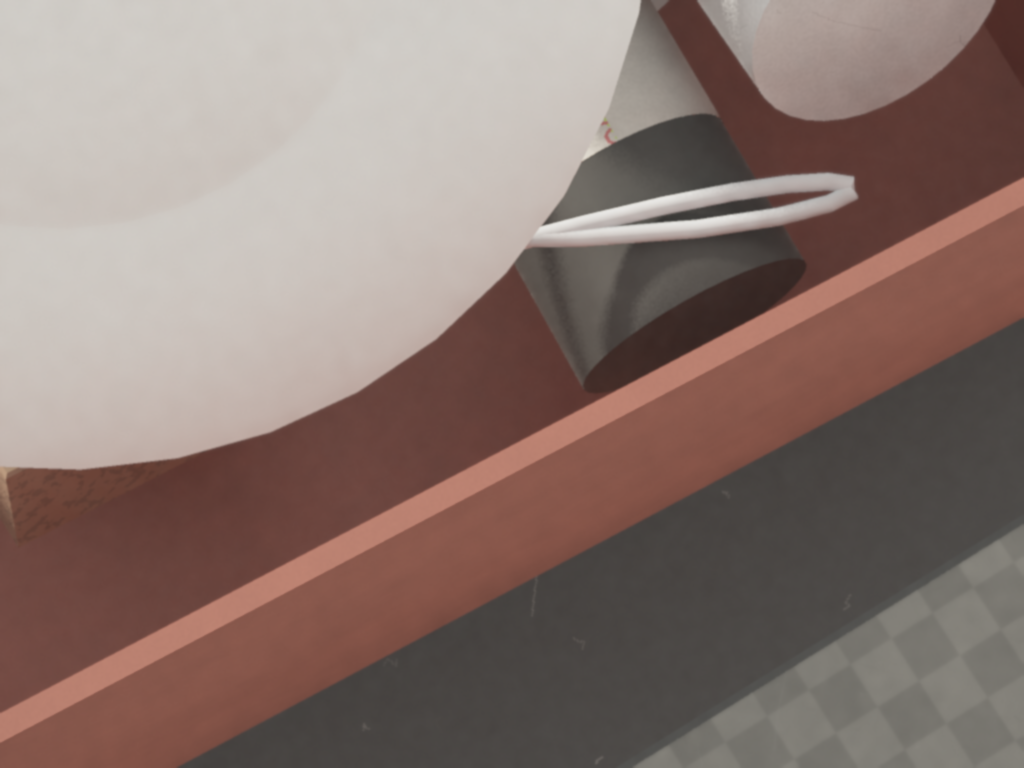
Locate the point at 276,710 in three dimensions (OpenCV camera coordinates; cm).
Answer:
(-6.0, 8.3, 54.0)

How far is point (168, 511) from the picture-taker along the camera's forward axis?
0.556 meters

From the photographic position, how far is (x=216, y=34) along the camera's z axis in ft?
1.427

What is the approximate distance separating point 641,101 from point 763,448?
0.363 ft

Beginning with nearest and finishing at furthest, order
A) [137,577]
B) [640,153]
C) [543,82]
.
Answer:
[543,82], [640,153], [137,577]

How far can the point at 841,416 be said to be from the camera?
22.23 inches

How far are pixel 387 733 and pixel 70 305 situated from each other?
15.7cm

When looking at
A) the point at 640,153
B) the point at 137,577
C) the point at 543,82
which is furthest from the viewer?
the point at 137,577

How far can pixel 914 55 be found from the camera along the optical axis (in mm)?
461

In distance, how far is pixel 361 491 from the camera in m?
0.557

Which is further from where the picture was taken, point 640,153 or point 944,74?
point 944,74

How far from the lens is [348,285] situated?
1.487 ft

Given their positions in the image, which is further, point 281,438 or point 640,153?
point 281,438

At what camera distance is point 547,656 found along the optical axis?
55.1 cm

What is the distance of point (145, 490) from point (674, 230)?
0.564 ft

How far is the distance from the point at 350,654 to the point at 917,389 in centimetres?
17.0

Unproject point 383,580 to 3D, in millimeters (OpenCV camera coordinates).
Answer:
(-26, 40, 429)

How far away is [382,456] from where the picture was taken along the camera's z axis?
0.559 meters

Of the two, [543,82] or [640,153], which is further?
[640,153]

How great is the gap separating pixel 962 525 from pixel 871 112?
0.116 metres

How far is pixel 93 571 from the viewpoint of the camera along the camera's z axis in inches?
21.77

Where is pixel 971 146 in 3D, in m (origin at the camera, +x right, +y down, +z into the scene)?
(0.126, -0.065, 0.578)

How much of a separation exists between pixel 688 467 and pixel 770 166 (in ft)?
0.359
